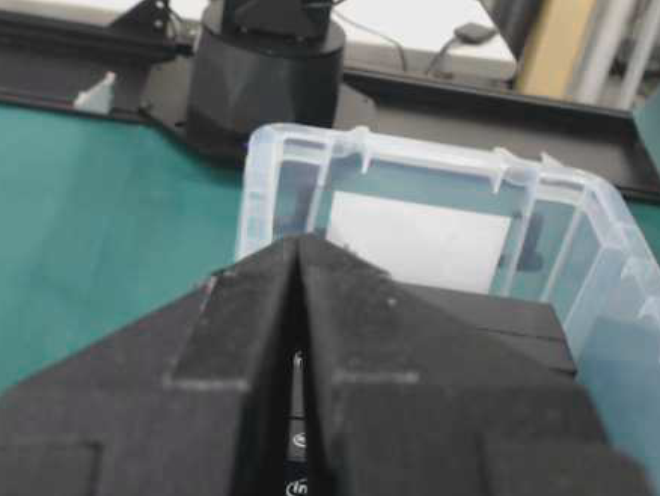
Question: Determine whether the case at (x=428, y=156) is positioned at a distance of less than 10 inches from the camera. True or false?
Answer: false

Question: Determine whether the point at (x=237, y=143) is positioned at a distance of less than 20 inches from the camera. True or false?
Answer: false

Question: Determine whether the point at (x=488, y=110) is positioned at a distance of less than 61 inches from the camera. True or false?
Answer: true

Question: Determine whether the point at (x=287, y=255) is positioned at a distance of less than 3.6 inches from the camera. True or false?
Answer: false

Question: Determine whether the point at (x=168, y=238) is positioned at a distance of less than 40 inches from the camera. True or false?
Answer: true

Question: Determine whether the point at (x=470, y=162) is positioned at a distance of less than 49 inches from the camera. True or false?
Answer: true

